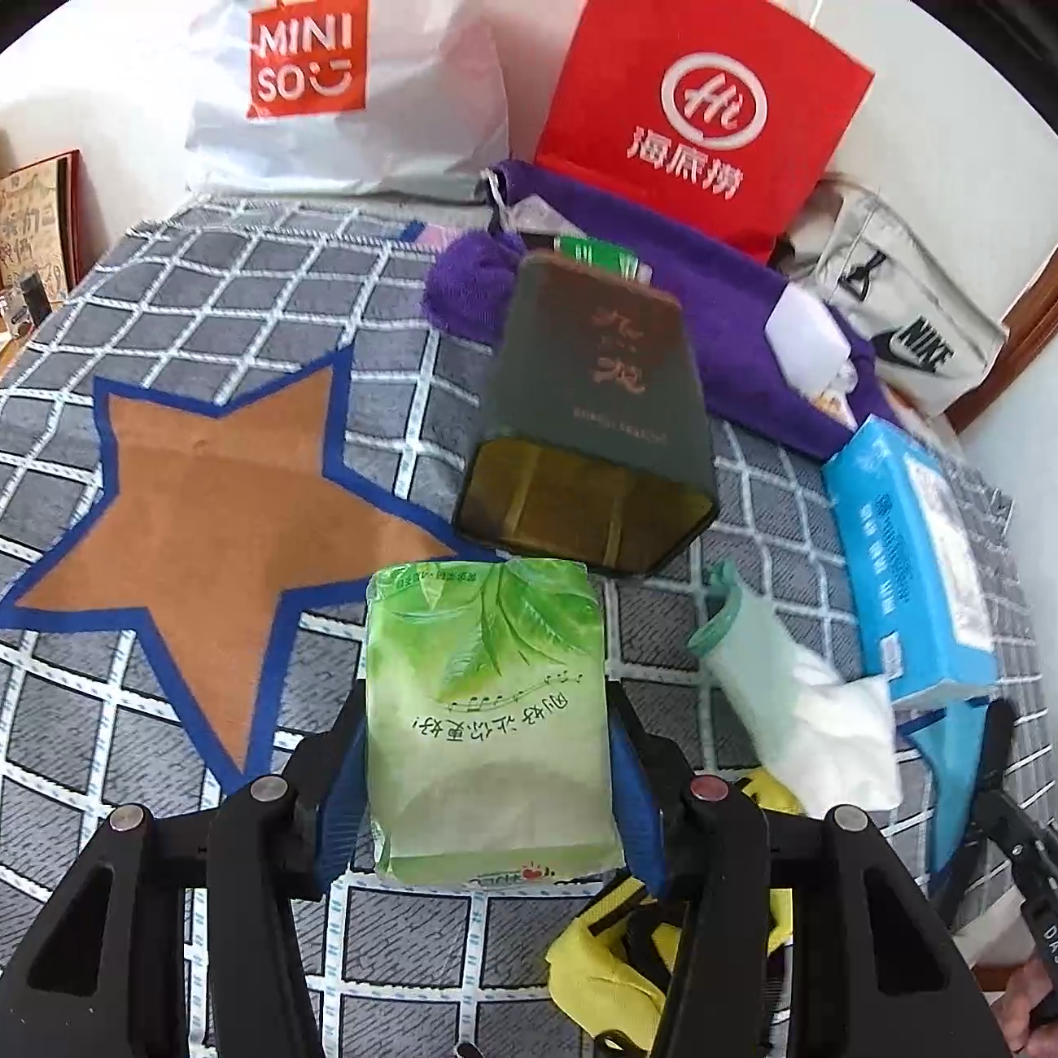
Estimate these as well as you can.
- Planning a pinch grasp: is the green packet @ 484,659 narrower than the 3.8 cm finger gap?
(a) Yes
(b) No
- (b) No
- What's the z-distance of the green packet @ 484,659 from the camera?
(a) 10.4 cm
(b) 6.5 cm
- (a) 10.4 cm
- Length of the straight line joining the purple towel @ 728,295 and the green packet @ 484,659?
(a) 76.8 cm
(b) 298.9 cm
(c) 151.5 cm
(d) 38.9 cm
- (d) 38.9 cm
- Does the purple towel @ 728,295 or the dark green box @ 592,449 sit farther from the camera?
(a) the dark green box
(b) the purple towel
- (b) the purple towel
